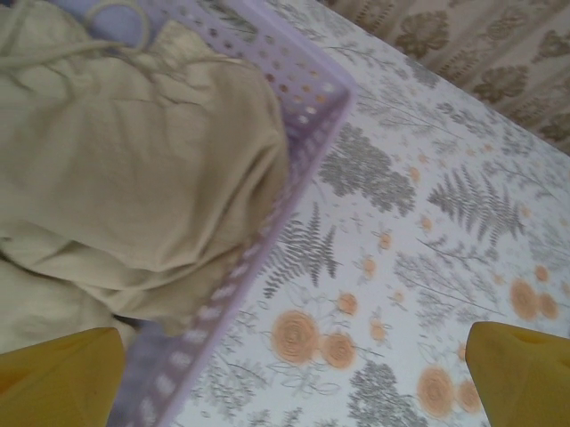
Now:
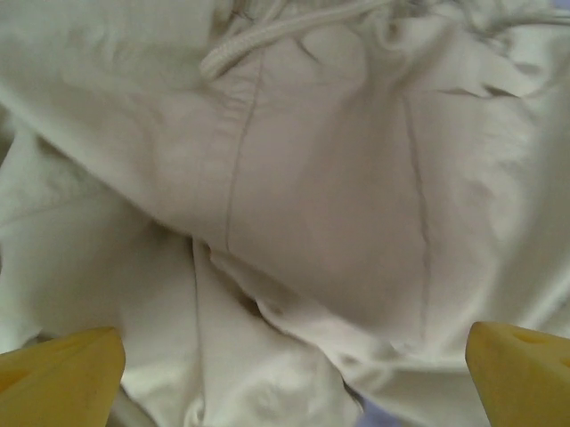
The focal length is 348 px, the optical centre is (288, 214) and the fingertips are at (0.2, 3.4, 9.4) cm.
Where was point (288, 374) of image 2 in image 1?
[52, 306]
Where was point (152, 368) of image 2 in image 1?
out of view
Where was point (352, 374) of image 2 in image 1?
[116, 303]
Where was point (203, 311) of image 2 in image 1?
out of view
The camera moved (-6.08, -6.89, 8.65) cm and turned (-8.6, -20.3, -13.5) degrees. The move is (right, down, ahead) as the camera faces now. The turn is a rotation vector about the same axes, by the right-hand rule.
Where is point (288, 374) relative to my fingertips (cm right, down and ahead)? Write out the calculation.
Same point in image 1: (52, 306)
Lens distortion: small
With the camera's turn undone = (52, 306) rotated by (8.6, 20.3, 13.5) degrees = (197, 208)
Disparity in y = 208 − 374 = -166 px
Pixels from centre = 208 − 214 = -6 px
Depth = (focal length × move down − pixels from centre × move ahead) ÷ disparity = (348 × (-6.89) − (-6) × 8.65) ÷ (-166) = (-2397.72 − (-51.9)) ÷ (-166) = -2345.82 ÷ (-166) = 14.1 cm
Right of the camera = (x − centre x) × depth ÷ focal length = (288 − 288) × 14.1 ÷ 348 = 0.0 cm
Down from the camera = (y − centre y) × depth ÷ focal length = (374 − 214) × 14.1 ÷ 348 = 6.5 cm
From the fingertips = (right, down, depth) − fingertips = (0.0, 6.5, 14.1) − (0.2, 3.4, 9.4) = (-0.2, 3.1, 4.7) cm
Between the fingers? no
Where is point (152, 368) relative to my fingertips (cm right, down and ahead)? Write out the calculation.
Same point in image 1: out of view, so can't triangulate
Estimated depth ≈ 11.8 cm
Right of the camera = (x − centre x) × depth ÷ focal length = (152 − 288) × 11.8 ÷ 348 = -4.6 cm
Down from the camera = (y − centre y) × depth ÷ focal length = (368 − 214) × 11.8 ÷ 348 = 5.2 cm
From the fingertips = (right, down, depth) − fingertips = (-4.6, 5.2, 11.8) − (0.2, 3.4, 9.4) = (-4.8, 1.8, 2.4) cm
Between the fingers? no
